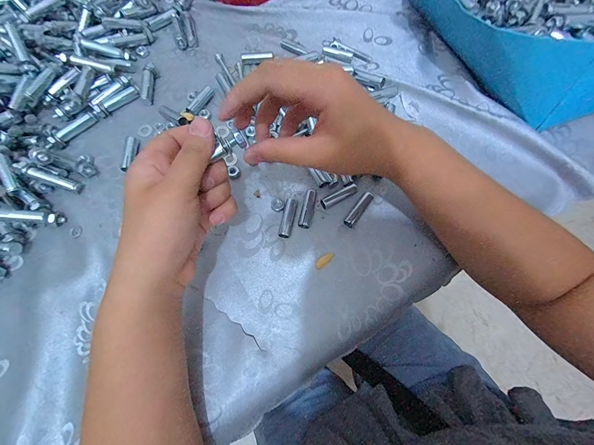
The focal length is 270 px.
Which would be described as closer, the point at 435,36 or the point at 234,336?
the point at 234,336

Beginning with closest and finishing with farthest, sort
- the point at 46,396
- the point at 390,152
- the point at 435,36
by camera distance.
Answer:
the point at 390,152 → the point at 46,396 → the point at 435,36

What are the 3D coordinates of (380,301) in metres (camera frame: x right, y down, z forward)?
(0.076, 0.072, 0.245)

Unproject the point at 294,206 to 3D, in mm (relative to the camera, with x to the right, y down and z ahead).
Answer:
(-2, -16, 269)

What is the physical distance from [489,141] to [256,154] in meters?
0.273

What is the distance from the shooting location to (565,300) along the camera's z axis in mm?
228

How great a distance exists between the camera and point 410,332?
43.0 cm

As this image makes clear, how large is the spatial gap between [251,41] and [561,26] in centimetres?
32.9

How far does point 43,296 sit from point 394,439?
43.7 cm

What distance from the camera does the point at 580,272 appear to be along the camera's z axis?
21.5cm

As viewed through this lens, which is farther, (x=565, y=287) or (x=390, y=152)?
(x=565, y=287)

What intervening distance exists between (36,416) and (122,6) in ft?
1.468

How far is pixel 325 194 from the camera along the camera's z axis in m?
0.279

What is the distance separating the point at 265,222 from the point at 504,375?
1.053m

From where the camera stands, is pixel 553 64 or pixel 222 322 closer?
pixel 222 322

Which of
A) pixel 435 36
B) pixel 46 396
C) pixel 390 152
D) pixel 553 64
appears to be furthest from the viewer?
pixel 435 36

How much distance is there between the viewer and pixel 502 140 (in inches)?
11.70

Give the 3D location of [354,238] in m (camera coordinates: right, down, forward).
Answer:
(0.057, 0.016, 0.265)

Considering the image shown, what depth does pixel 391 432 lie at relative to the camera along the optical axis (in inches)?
14.20

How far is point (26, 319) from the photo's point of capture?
229mm

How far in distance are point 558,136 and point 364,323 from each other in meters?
0.318

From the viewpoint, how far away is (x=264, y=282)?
0.815 ft

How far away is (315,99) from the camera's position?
6.35 inches
